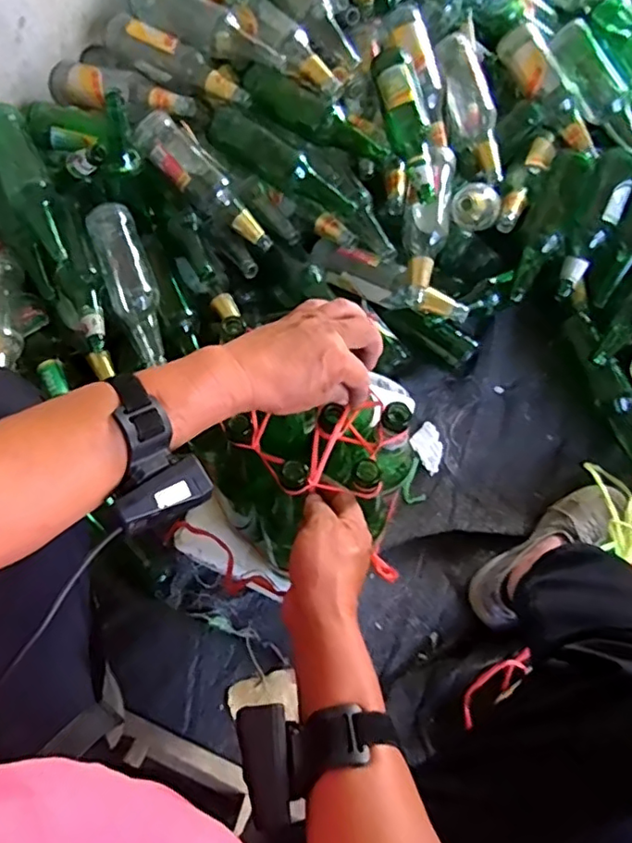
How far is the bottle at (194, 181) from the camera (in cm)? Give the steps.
Opposite edges: (142, 119), (272, 245)
Actual span: about 27.9 cm
Span in the image = sqrt((272 - 142)^2 + (245 - 119)^2) = 181 px
Focal length: about 580 px
Distance = focal length * actual span / span in the image = 580 * 27.9 / 181 = 89.4 cm
